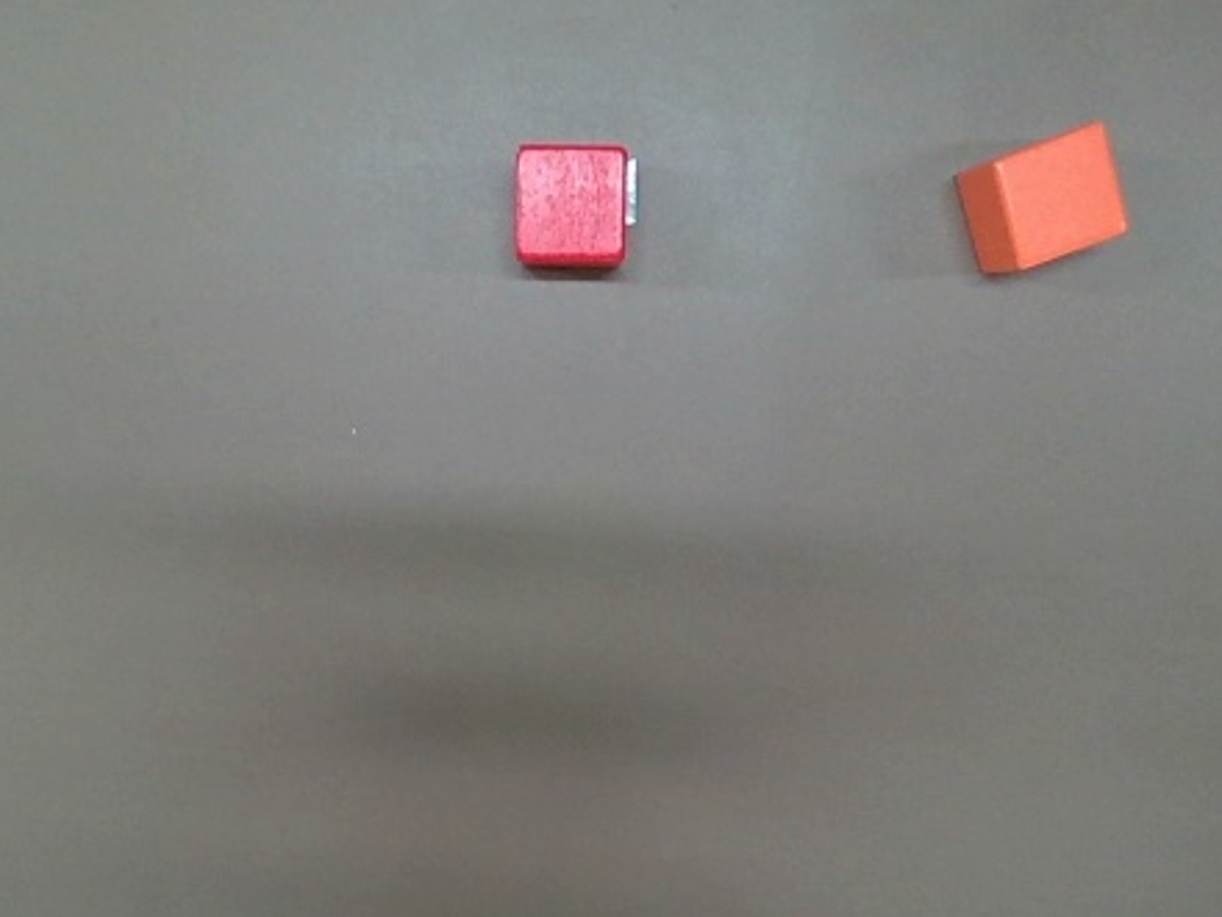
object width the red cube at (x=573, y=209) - 5.5 cm
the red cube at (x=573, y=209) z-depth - 48.4 cm
